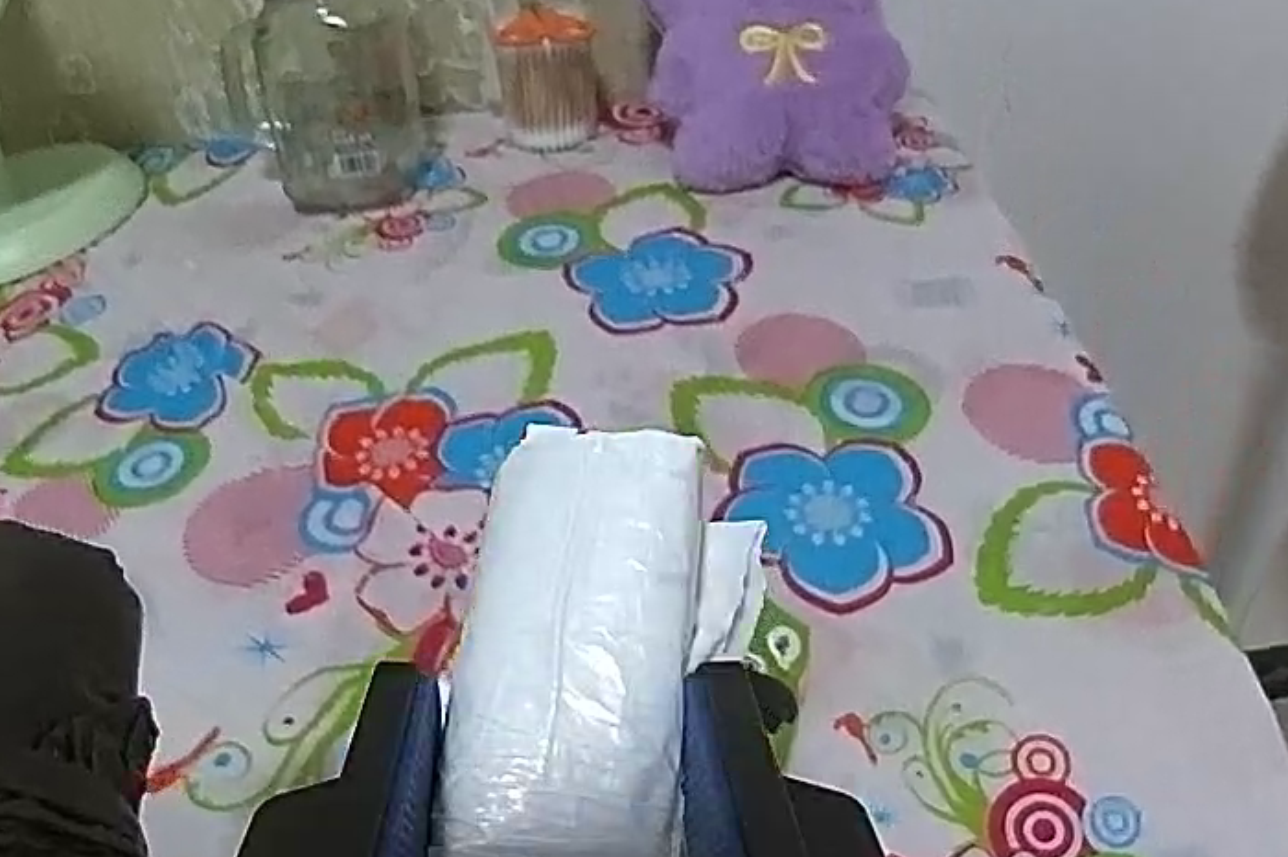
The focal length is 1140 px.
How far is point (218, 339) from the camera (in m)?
0.504
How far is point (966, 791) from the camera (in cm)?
27.9
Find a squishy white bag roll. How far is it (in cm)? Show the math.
Location: (567, 675)
Opposite edges: (451, 680), (681, 700)
Apparent size = √((681 - 451)² + (700 - 680)²) = 231 px
Actual size ≈ 2.5 cm
Depth = focal length · actual size / apparent size = 1140 · 2.5 / 231 = 12.3 cm
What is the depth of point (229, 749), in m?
0.315
